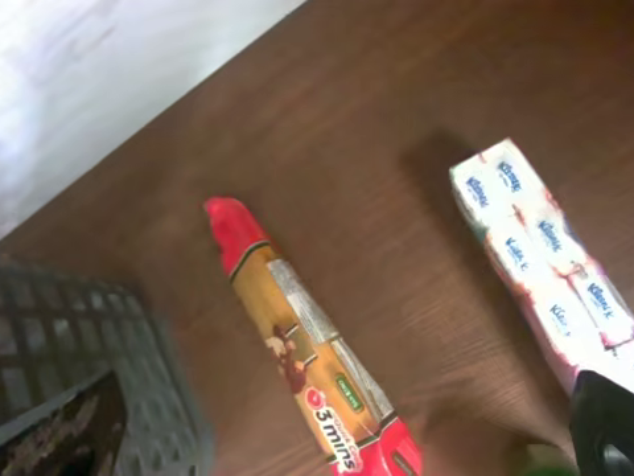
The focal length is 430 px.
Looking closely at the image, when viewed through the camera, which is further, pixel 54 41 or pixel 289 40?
pixel 289 40

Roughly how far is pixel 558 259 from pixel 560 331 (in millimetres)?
48

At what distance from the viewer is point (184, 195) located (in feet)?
1.598

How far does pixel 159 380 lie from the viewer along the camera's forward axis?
0.399 m

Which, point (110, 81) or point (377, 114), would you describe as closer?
point (377, 114)

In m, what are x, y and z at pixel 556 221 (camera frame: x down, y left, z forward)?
(-0.011, -0.167, 0.285)

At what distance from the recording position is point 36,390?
28.9 centimetres

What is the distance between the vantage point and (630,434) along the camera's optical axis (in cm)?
6.9

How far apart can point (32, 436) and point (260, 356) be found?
1.182 feet

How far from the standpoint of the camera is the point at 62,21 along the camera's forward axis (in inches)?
14.98

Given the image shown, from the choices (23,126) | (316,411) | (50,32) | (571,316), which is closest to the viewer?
(571,316)

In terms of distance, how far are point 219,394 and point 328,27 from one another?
15.67 inches

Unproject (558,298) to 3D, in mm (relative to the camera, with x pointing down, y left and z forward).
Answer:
(41, -163, 277)

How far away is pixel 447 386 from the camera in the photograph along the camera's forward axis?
0.359 metres

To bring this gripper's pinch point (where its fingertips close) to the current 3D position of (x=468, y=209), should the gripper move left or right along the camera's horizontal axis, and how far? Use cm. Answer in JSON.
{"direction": "right", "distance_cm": 10.5}

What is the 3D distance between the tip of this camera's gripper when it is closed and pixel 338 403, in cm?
26.4

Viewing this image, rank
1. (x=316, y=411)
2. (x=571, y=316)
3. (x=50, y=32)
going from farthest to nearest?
(x=50, y=32) → (x=316, y=411) → (x=571, y=316)

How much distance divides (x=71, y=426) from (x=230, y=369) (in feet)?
1.201

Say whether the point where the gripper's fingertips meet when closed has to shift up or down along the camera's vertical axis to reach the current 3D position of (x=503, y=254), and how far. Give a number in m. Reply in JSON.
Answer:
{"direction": "up", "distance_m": 0.023}

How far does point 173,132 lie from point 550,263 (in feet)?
1.374

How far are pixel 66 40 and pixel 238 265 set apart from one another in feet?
0.823

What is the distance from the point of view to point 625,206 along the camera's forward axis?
0.333 meters

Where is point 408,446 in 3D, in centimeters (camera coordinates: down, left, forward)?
(17.0, -7.5, 34.4)

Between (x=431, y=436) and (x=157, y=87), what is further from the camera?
(x=157, y=87)

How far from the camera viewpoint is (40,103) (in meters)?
0.437

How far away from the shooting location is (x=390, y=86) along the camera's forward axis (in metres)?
0.424

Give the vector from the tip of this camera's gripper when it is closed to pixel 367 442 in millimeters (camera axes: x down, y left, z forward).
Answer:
(123, -32, 234)
